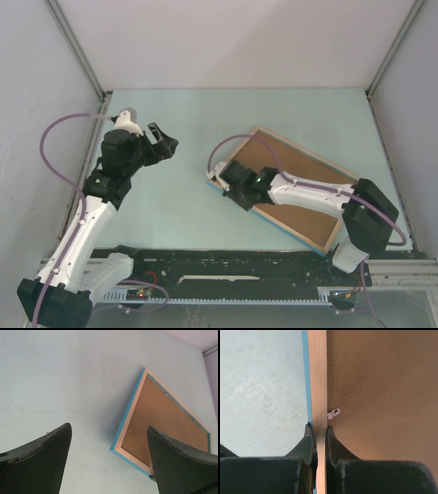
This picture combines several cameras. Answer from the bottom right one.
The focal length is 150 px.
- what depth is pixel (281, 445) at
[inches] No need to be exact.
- 9 in
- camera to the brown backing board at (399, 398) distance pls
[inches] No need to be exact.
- 7 in
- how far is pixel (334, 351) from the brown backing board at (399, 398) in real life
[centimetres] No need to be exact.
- 10 cm
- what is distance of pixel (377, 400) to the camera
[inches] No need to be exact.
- 7 in
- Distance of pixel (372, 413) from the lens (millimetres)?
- 177 mm
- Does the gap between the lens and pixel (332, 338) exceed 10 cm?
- yep
